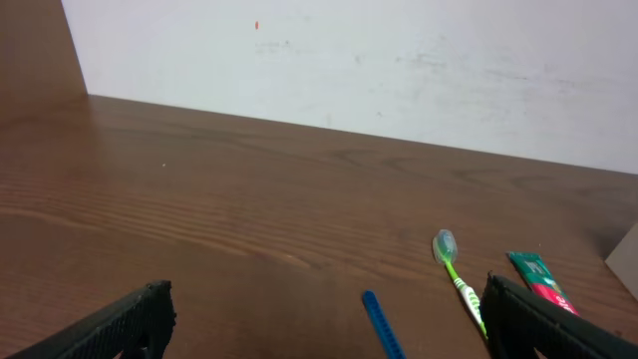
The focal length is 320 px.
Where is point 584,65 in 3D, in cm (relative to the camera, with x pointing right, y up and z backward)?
(42.0, 18.3, -51.0)

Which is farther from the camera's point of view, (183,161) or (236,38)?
(236,38)

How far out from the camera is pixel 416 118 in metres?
0.591

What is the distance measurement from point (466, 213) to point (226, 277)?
31.2 cm

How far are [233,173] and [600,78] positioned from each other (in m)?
0.597

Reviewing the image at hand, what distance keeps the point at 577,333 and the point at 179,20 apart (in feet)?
2.143

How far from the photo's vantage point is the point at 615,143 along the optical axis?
0.566 meters

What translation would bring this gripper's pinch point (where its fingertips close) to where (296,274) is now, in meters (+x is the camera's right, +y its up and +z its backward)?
(-0.023, -0.058, -0.220)

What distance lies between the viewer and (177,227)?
13.90 inches

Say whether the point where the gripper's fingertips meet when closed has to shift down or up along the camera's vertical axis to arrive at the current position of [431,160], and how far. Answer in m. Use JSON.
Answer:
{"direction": "up", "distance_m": 0.068}

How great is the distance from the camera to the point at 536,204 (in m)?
0.467

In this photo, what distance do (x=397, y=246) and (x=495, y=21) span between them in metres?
0.393

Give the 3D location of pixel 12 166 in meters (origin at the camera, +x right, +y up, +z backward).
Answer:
(-0.405, 0.019, -0.420)

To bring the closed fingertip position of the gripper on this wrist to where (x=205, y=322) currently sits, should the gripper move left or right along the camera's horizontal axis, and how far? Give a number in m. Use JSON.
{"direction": "left", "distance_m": 0.094}

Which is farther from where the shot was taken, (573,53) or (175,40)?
(175,40)

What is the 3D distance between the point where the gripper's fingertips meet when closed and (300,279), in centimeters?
22.4

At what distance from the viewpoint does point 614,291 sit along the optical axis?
337 millimetres

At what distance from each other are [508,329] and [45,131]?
65.5 cm

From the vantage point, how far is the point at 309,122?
62.2cm

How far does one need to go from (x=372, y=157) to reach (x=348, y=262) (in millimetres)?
246

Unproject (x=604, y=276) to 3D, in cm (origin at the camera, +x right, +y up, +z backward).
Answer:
(31.3, -10.7, -35.5)

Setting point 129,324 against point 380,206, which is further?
point 380,206

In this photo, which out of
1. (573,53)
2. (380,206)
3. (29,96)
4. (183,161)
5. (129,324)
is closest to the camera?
(129,324)

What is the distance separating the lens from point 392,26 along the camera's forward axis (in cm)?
51.9

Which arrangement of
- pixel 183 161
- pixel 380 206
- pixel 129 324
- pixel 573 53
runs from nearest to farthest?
pixel 129 324
pixel 380 206
pixel 183 161
pixel 573 53

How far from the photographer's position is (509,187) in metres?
0.502

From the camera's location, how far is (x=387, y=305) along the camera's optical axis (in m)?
0.295
